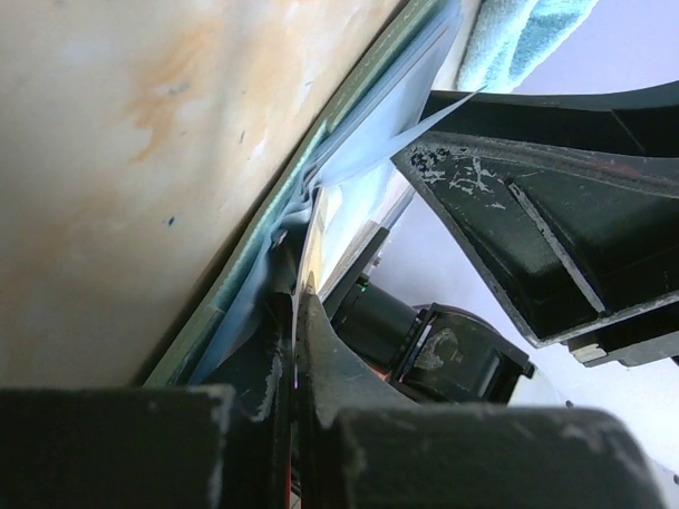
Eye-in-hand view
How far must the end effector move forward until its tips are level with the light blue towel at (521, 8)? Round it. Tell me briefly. 6 inches in the pointing direction.
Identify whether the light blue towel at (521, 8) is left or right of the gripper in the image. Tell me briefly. Right, judging by the image.
